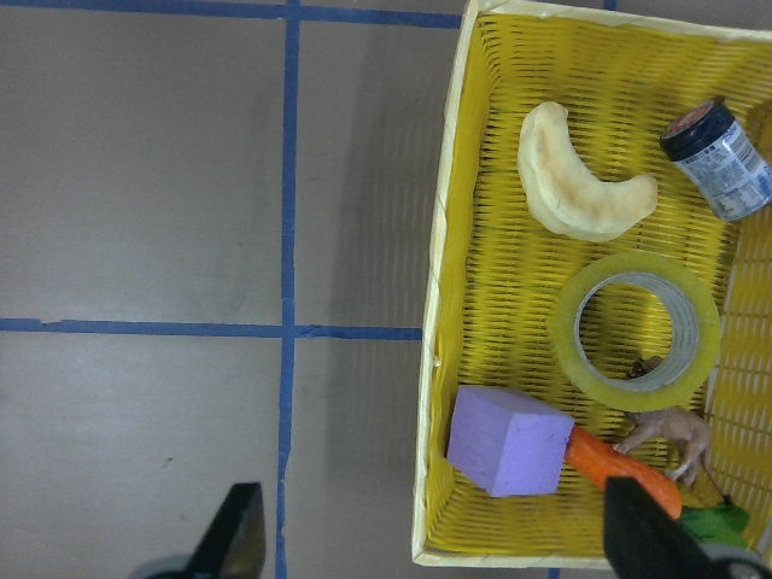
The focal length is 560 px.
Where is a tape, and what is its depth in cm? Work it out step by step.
Position in the image: (682, 292)
Opposite edges: (558, 357), (715, 308)
Span in the image = √((715 − 558)² + (357 − 308)²) = 164 px
True span ≈ 10.9 cm
Depth = focal length × true span ÷ span in the image = 560 × 10.9 ÷ 164 = 37.2 cm
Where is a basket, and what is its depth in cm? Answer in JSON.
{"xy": [625, 72], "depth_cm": 40.9}
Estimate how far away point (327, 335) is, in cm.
44.2
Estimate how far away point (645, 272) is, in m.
0.385
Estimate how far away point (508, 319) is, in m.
0.439
